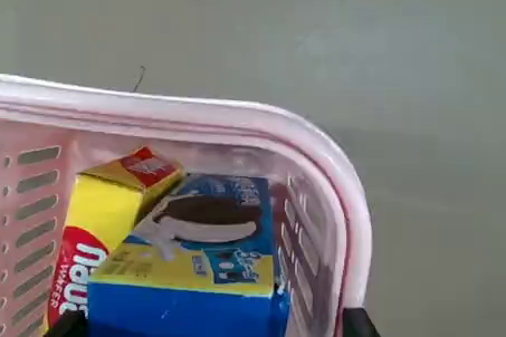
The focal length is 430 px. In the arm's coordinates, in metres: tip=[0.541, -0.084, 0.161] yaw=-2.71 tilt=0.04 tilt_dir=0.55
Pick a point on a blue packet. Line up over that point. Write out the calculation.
Blue packet: at (184, 336)
Going straight down, the gripper lands at: (218, 311)
Gap right in the picture ~ -0.009 m
Gap up in the picture ~ 0.001 m
Picture right, in the arm's axes = (cos(yaw), sin(yaw)) = (cos(-2.71), sin(-2.71)) = (-0.908, -0.418)
Picture up, in the arm's axes = (-sin(yaw), cos(yaw)) = (0.418, -0.908)
Move = gap right * picture right + gap up * picture up = -0.009 * (-0.908, -0.418) + 0.001 * (0.418, -0.908) = (0.009, 0.003) m
Target = tip + move = (0.541, -0.084) + (0.009, 0.003) = (0.550, -0.081) m
Length of the move = sqrt(0.009**2 + 0.003**2) = 0.009 m
Lined up already (within 0.02 m)? 0.009 < 0.02, so yes
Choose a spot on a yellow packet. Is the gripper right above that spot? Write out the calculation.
Yellow packet: at (96, 237)
Going straight down, the gripper lands at: (218, 311)
Gap right in the picture ~ -0.069 m
Gap up in the picture ~ 0.008 m
Picture right, in the arm's axes = (cos(yaw), sin(yaw)) = (cos(-2.71), sin(-2.71)) = (-0.908, -0.418)
Picture up, in the arm's axes = (-sin(yaw), cos(yaw)) = (0.418, -0.908)
Move = gap right * picture right + gap up * picture up = -0.069 * (-0.908, -0.418) + 0.008 * (0.418, -0.908) = (0.066, 0.022) m
Target = tip + move = (0.541, -0.084) + (0.066, 0.022) = (0.607, -0.062) m
Length of the move = sqrt(0.066**2 + 0.022**2) = 0.070 m
Lined up (within 0.02 m)? 0.070 >= 0.02, so no
